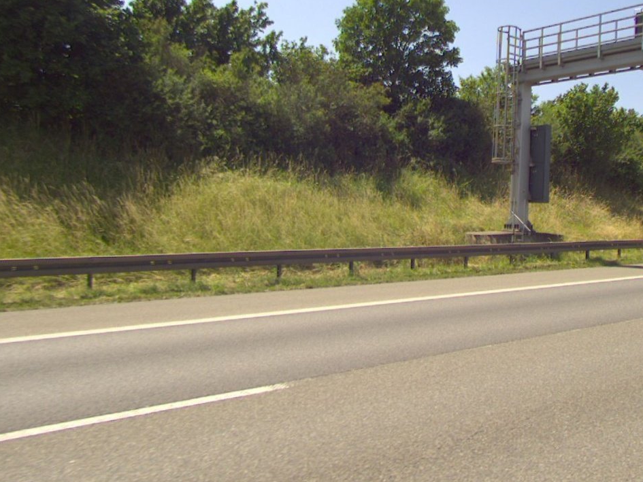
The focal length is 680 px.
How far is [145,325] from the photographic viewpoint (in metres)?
9.25

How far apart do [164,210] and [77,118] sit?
16.9ft

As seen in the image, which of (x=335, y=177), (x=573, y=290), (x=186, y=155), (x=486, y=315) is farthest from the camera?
(x=335, y=177)

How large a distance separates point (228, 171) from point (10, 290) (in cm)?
897

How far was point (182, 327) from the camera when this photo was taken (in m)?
9.18

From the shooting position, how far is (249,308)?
10851 mm

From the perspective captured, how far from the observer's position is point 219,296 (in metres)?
12.6

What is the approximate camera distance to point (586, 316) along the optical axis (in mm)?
9682

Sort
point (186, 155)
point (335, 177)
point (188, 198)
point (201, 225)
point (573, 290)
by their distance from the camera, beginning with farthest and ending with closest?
point (335, 177) > point (186, 155) > point (188, 198) > point (201, 225) > point (573, 290)

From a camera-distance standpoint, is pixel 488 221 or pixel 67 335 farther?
pixel 488 221

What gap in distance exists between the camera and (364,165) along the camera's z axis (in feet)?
85.8

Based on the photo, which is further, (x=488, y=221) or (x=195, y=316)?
(x=488, y=221)

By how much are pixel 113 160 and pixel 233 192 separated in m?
3.68

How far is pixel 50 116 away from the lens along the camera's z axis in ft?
72.8

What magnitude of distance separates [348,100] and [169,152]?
7.76 m

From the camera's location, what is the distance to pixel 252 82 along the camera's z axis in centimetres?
2562

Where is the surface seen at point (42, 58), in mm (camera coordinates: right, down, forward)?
(-7940, -5054, 19920)

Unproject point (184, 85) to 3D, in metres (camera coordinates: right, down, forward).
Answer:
(-4.61, -5.09, 23.28)

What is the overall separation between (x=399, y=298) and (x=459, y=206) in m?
14.2

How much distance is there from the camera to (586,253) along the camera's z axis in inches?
997

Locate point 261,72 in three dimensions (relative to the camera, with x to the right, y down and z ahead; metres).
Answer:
(-2.47, -6.80, 28.40)

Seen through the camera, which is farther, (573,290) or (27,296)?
(573,290)

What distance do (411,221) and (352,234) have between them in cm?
301
